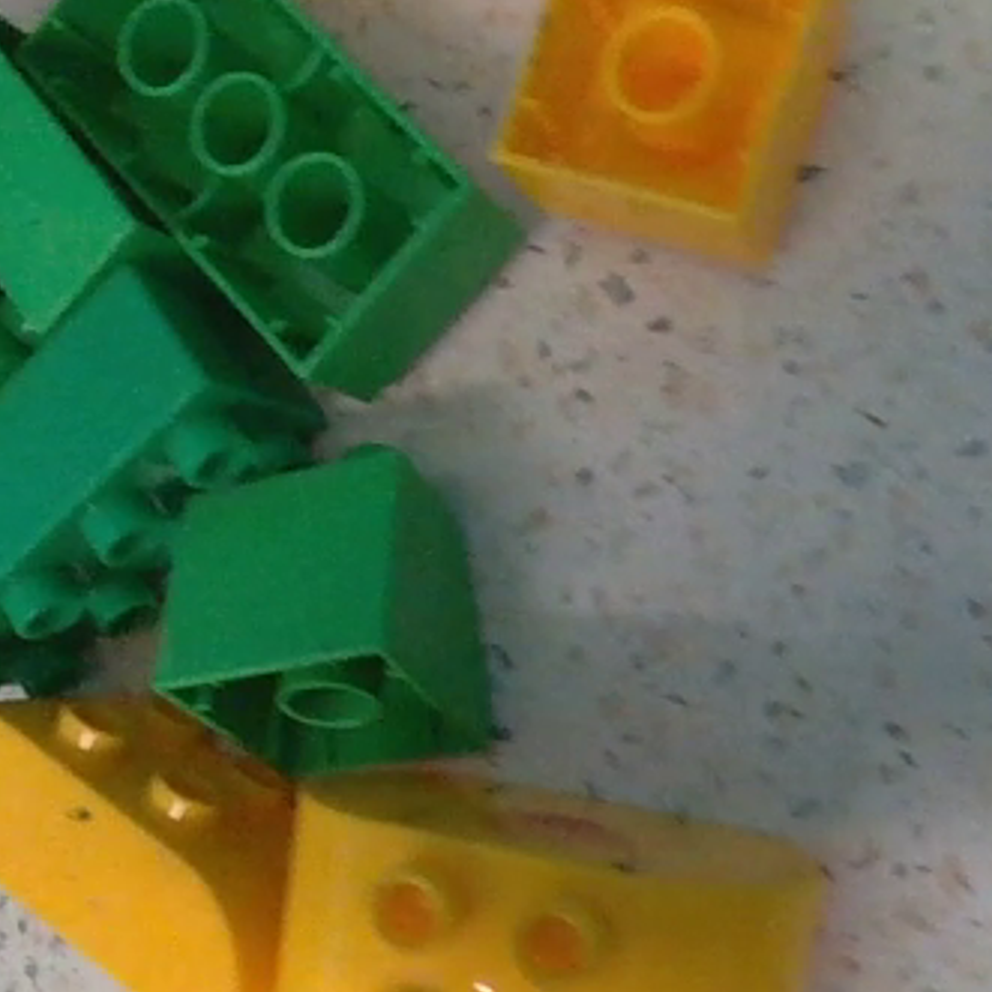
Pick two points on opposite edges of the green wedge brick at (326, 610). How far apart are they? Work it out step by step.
Actual span ≈ 4.0 cm
Edge pixels: (162, 633), (474, 591)
Span in pixels = √((474 − 162)² + (633 − 591)²) = 315 px
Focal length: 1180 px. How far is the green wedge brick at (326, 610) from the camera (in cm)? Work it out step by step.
Distance from the camera = focal length × actual span ÷ span in pixels = 1180 × 4.0 ÷ 315 = 15.0 cm
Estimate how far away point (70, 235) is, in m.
0.143
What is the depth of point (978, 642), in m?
0.145
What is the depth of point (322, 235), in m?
0.152
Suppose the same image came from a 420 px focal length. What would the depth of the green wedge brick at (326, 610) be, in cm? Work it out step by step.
Distance from the camera = focal length × actual span ÷ span in pixels = 420 × 4.0 ÷ 315 = 5.3 cm
